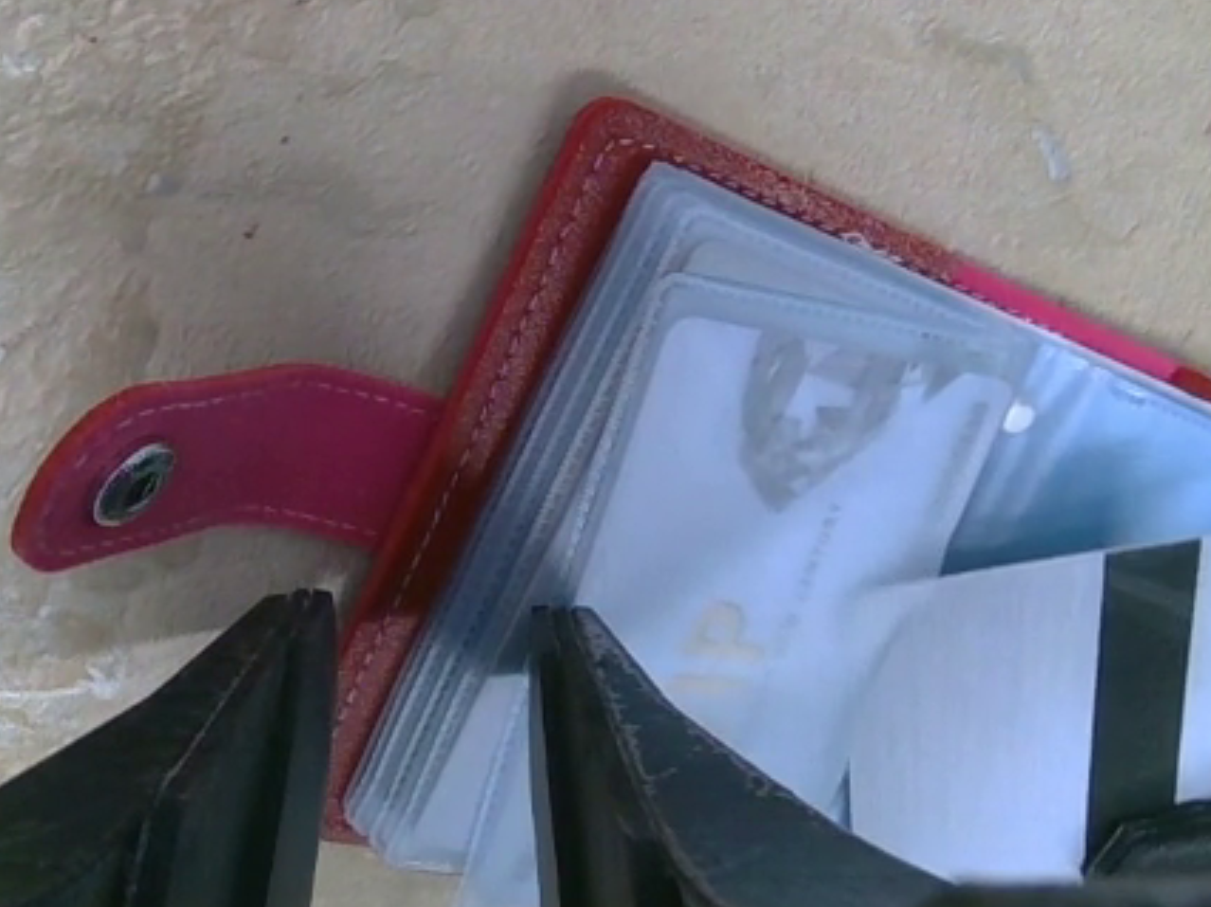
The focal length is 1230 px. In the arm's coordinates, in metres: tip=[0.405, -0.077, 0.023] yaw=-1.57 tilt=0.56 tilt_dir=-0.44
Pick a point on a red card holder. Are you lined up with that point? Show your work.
Red card holder: at (319, 450)
Going straight down, the gripper lands at: (421, 611)
Gap right in the picture ≈ -0.012 m
Gap up in the picture ≈ 0.022 m
Picture right, in the arm's axes = (cos(yaw), sin(yaw)) = (cos(-1.57), sin(-1.57)) = (0.001, -1.000)
Picture up, in the arm's axes = (-sin(yaw), cos(yaw)) = (1.000, 0.001)
Move = gap right · picture right + gap up · picture up = -0.012 · (0.001, -1.000) + 0.022 · (1.000, 0.001) = (0.022, 0.012) m
Goal = tip + move = (0.405, -0.077) + (0.022, 0.012) = (0.427, -0.065) m
Distance to move = √(0.022² + 0.012²) = 0.025 m
Lined up (within 0.02 m)? 0.025 ≥ 0.02, so no
